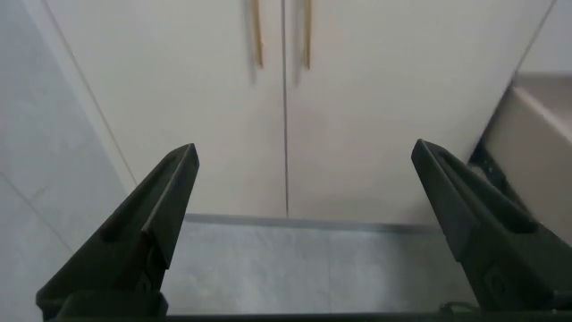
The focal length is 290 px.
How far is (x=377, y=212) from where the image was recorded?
761mm

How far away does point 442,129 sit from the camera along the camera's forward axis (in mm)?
581

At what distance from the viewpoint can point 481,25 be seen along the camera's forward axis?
0.45m

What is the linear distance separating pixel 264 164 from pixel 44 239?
0.45m

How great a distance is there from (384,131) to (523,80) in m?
0.25

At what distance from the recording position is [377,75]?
0.52 meters

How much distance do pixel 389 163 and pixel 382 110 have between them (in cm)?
14.0

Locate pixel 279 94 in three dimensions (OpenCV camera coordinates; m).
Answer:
(-0.010, -0.135, 0.554)

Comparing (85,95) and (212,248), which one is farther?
(212,248)

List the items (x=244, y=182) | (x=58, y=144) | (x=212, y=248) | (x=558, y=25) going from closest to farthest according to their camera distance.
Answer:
(x=558, y=25) < (x=58, y=144) < (x=244, y=182) < (x=212, y=248)

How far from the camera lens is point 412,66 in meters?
0.50

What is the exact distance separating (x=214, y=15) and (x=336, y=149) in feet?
1.14

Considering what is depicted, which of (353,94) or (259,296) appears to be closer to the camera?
(353,94)

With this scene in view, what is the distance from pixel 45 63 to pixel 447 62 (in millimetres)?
711

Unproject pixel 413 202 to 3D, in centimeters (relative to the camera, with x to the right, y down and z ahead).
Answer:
(32.2, 9.3, 72.8)

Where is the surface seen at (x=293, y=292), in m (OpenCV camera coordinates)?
(0.023, 0.333, 0.760)

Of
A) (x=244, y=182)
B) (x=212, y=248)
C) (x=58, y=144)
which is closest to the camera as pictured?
(x=58, y=144)

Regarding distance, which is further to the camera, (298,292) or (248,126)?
(298,292)

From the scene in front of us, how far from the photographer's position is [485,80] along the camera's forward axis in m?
0.51

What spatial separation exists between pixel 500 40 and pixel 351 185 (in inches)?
15.51

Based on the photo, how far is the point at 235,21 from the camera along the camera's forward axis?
18.60 inches

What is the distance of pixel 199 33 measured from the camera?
48.9 centimetres

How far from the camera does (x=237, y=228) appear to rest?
893 mm
